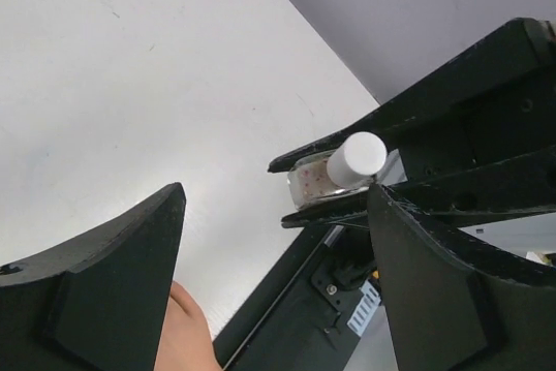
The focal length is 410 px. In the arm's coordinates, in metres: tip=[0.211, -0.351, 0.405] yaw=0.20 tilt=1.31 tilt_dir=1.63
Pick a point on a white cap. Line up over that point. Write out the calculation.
White cap: at (359, 158)
Where the gripper would land: (128, 274)
Offset right in the picture ≈ 0.024 m
Offset up in the picture ≈ 0.011 m
Picture right, in the arm's axes = (cos(yaw), sin(yaw)) = (cos(0.20), sin(0.20)) = (0.980, 0.199)
Picture up, in the arm's axes = (-sin(yaw), cos(yaw)) = (-0.199, 0.980)
Move = offset right × picture right + offset up × picture up = 0.024 × (0.980, 0.199) + 0.011 × (-0.199, 0.980) = (0.021, 0.016) m
New position = tip + move = (0.211, -0.351) + (0.021, 0.016) = (0.232, -0.335) m
Distance to move = √(0.021² + 0.016²) = 0.026 m
Lined up before the move (within 0.02 m)? 0.026 ≥ 0.02, so no
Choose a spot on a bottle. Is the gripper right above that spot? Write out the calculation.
Bottle: at (341, 172)
Where the gripper would land: (128, 274)
Offset right in the picture ≈ 0.023 m
Offset up in the picture ≈ 0.009 m
Picture right, in the arm's axes = (cos(yaw), sin(yaw)) = (cos(0.20), sin(0.20)) = (0.980, 0.199)
Picture up, in the arm's axes = (-sin(yaw), cos(yaw)) = (-0.199, 0.980)
Move = offset right × picture right + offset up × picture up = 0.023 × (0.980, 0.199) + 0.009 × (-0.199, 0.980) = (0.021, 0.013) m
New position = tip + move = (0.211, -0.351) + (0.021, 0.013) = (0.232, -0.338) m
Distance to move = √(0.021² + 0.013²) = 0.025 m
Lined up (within 0.02 m)? 0.025 ≥ 0.02, so no
